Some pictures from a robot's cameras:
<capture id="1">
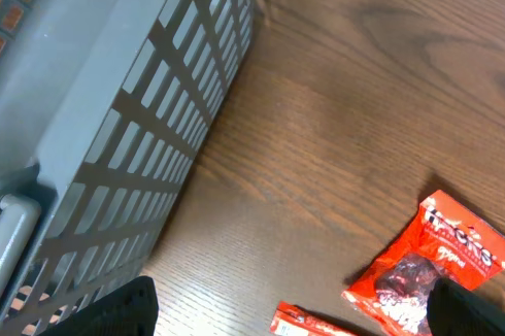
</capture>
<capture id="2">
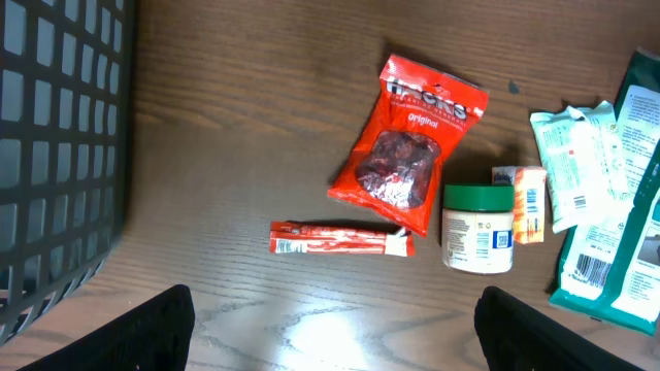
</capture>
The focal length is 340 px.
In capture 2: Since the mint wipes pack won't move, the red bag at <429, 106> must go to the right in the image to meet it.
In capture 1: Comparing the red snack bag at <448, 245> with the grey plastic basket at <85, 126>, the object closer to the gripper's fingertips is the grey plastic basket.
